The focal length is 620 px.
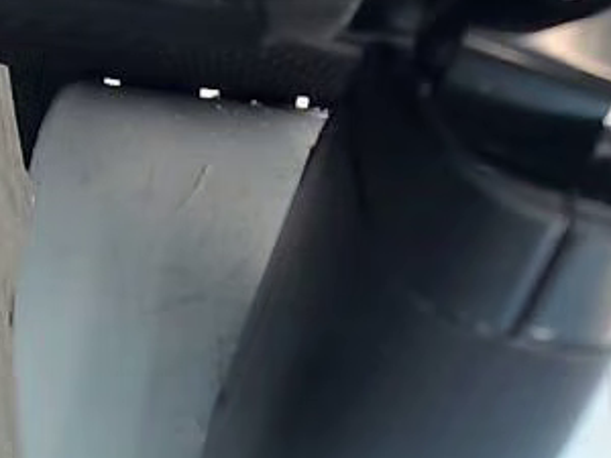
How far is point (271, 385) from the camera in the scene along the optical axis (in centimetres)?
6.7

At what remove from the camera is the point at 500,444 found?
0.063 meters

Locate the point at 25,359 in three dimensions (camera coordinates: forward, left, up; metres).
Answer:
(0.081, 0.038, -0.018)

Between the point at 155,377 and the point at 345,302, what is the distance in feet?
0.116

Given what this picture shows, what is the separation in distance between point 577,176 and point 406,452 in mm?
31

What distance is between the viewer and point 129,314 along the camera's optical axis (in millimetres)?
84

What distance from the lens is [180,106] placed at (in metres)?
0.093

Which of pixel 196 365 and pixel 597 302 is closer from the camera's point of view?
pixel 597 302

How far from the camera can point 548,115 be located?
2.33 inches

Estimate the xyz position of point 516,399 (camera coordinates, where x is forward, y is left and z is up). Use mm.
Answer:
(61, -20, -17)

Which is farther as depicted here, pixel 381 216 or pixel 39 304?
pixel 39 304

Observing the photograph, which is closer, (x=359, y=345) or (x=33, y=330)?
(x=359, y=345)

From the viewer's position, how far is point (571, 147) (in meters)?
0.059

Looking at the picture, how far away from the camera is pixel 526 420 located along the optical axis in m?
0.063

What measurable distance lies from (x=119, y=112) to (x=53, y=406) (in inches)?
1.70

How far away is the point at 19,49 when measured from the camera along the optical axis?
0.275 ft

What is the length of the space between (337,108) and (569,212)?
0.082ft

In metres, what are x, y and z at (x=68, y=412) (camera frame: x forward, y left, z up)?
(0.082, 0.032, -0.025)

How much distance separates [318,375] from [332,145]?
0.024 metres

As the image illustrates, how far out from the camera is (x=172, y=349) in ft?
0.275
